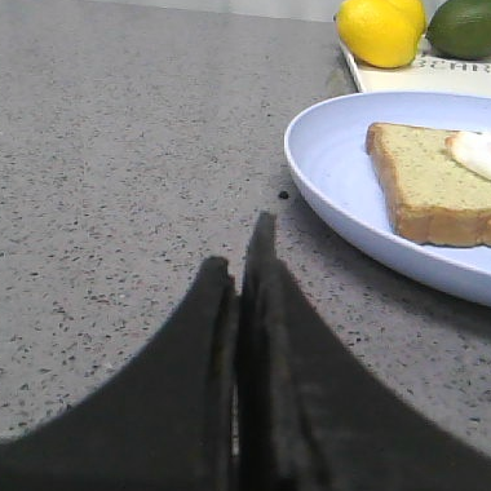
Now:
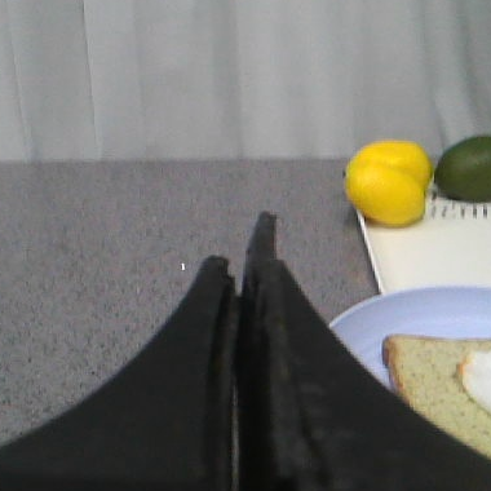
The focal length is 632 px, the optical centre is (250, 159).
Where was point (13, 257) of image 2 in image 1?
out of view
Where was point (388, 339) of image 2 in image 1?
[374, 125]
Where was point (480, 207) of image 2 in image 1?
[469, 64]
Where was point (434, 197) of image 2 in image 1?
[424, 54]
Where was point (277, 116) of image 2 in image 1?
out of view
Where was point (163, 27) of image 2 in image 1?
out of view
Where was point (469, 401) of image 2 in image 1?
[457, 166]
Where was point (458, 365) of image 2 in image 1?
[446, 139]
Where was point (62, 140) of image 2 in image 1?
out of view
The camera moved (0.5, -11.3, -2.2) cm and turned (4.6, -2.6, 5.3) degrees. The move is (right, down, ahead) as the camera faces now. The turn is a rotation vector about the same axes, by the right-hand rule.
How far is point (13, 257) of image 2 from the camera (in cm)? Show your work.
Same point in image 1: out of view, so can't triangulate
Estimated depth ≈ 57.7 cm
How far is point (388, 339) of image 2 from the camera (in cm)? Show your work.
Same point in image 1: (374, 125)
Lens distortion: small
Corrected for the turn = (374, 125) rotated by (-4.6, 2.6, -5.3) degrees = (402, 163)
Parallax in y = 163 − 339 = -176 px
Pixels from centre = 163 − 159 = 4 px
Depth = (focal length × move down − pixels from centre × move ahead) ÷ parallax = (632 × (-11.3) − 4 × (-2.2)) ÷ (-176) = (-7141.6 − (-8.8)) ÷ (-176) = -7132.8 ÷ (-176) = 40.5 cm
